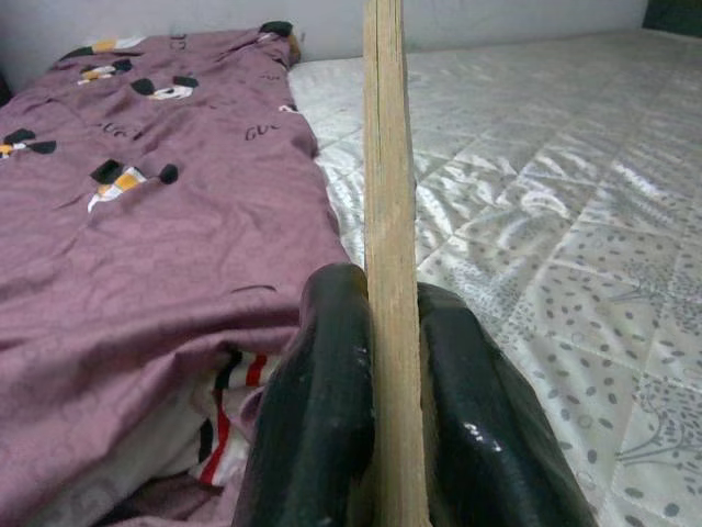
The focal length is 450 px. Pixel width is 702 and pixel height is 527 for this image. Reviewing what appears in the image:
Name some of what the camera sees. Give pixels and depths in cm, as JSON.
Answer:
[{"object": "striped cloth", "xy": [225, 423], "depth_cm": 25.2}]

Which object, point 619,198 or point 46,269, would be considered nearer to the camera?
point 46,269

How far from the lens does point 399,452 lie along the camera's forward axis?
6.8 centimetres

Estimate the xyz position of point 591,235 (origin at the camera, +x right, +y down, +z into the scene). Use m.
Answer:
(0.241, -0.028, 0.449)

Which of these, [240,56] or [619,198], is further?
[240,56]

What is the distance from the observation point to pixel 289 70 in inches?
45.72

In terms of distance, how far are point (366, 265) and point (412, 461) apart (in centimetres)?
3.6

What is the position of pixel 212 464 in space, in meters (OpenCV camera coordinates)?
(-0.076, 0.109, 0.241)

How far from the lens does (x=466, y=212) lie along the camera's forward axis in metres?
0.502

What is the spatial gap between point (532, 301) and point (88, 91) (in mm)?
966

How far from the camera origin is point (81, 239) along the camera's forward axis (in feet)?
1.493

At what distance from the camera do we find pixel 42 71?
116.8cm

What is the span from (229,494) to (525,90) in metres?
0.917

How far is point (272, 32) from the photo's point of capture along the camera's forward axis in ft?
3.796

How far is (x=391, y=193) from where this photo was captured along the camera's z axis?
0.300 feet

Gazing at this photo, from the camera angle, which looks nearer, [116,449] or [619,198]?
[116,449]

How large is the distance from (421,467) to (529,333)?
30.4 centimetres

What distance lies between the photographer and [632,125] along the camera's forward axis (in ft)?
2.318
